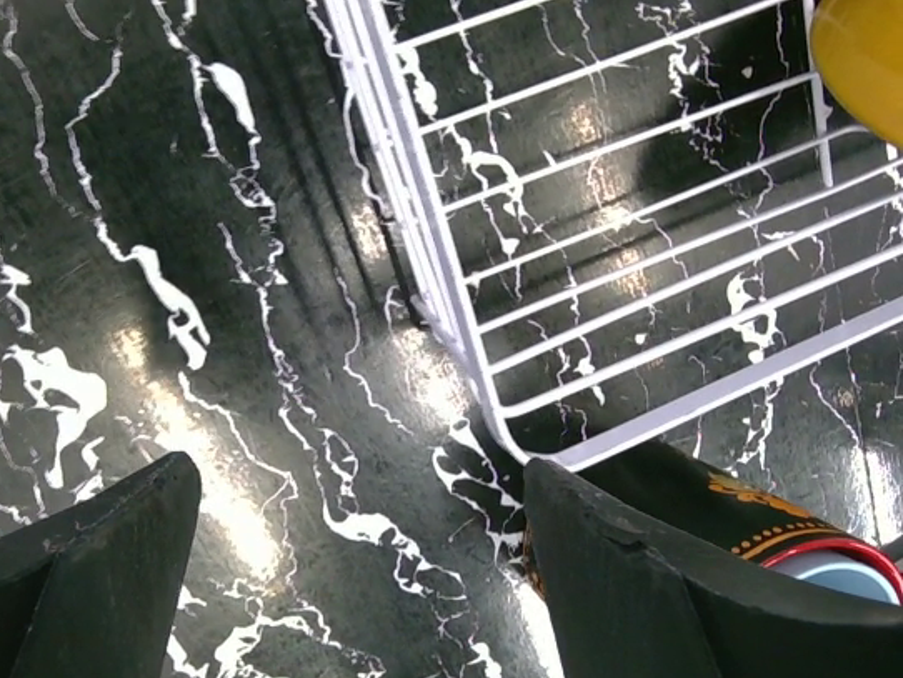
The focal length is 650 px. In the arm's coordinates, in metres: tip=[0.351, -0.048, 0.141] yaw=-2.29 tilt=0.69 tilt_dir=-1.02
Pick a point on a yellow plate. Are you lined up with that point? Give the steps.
Yellow plate: at (857, 29)
Where the gripper would land if lowered vertically: (293, 366)
Gap right in the image ~ 0.202 m
Gap up in the image ~ 0.130 m
Image right, in the arm's axes = (cos(yaw), sin(yaw)) = (cos(-2.29), sin(-2.29)) = (-0.659, -0.752)
Image up, in the arm's axes = (-sin(yaw), cos(yaw)) = (0.752, -0.659)
Move = gap right * image right + gap up * image up = 0.202 * (-0.659, -0.752) + 0.130 * (0.752, -0.659) = (-0.035, -0.238) m
Goal = tip + move = (0.351, -0.048) + (-0.035, -0.238) = (0.316, -0.286) m
Distance to move = sqrt((-0.035)**2 + (-0.238)**2) = 0.241 m
Lined up (within 0.02 m)? 0.241 >= 0.02, so no
